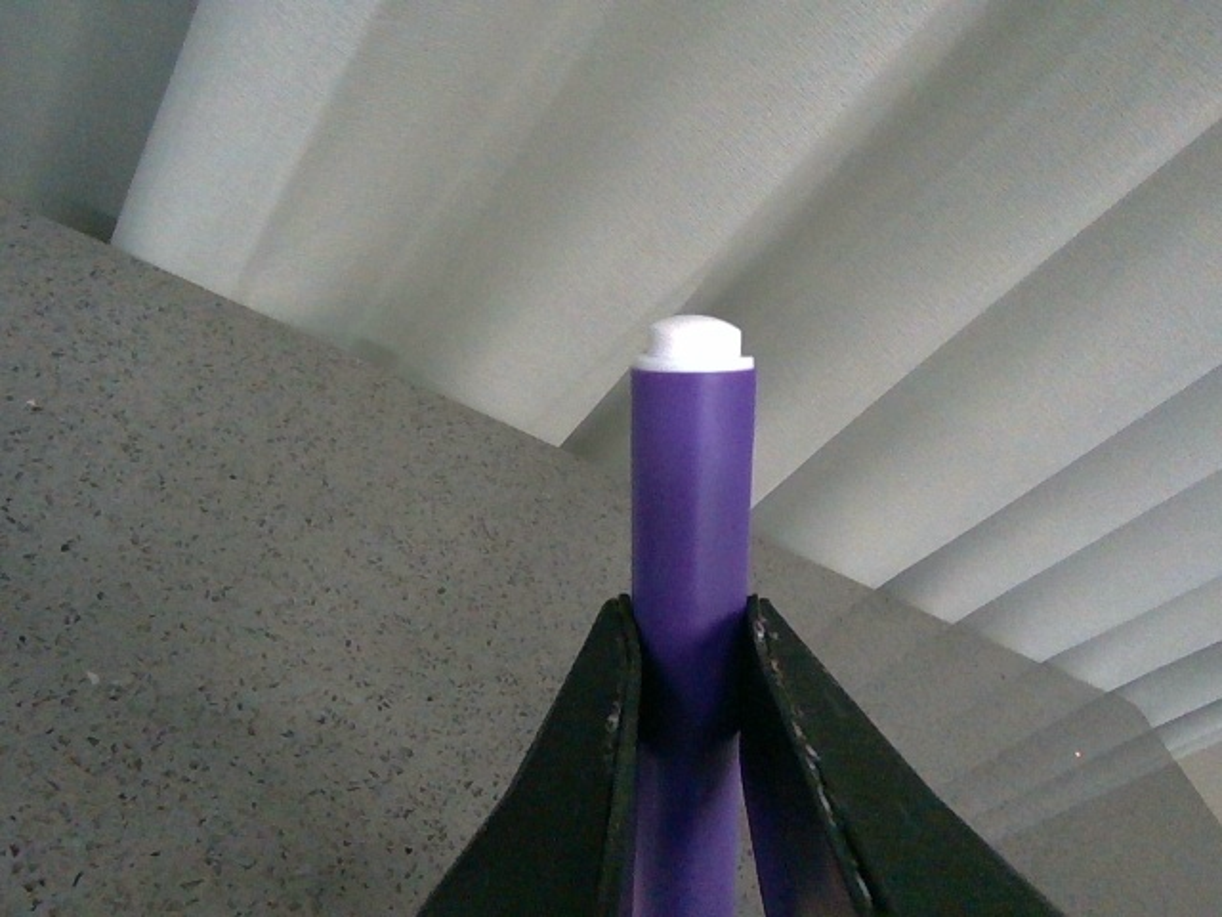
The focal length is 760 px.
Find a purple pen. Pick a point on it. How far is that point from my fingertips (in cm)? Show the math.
Where the fingertips would meet: at (676, 630), depth ≈ 10.2 cm
Purple pen: at (694, 383), depth ≈ 8.6 cm
Forward = object depth − fingertip depth = 8.6 − 10.2 = -1.6 cm
Right of the fingertips ≈ 0.1 cm
Down from the fingertips ≈ -3.1 cm
Total distance = √(forward² + right² + down²) = √((-1.6)² + 0.1² + (-3.1)²) = 3.5 cm
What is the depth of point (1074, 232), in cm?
37.5
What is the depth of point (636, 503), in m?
0.092
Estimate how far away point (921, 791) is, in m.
0.067
